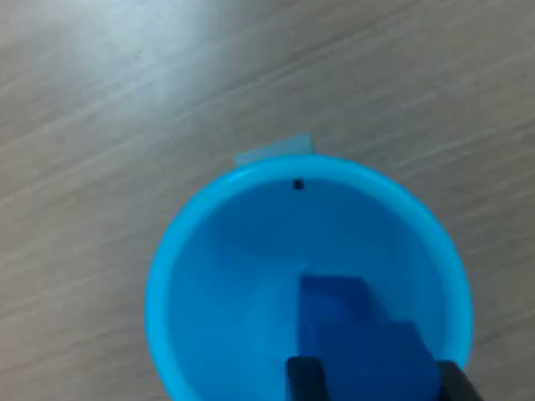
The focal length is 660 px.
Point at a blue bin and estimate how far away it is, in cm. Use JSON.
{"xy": [281, 218], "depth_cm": 27.2}
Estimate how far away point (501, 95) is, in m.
0.264
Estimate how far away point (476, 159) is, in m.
0.268
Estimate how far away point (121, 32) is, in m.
0.278
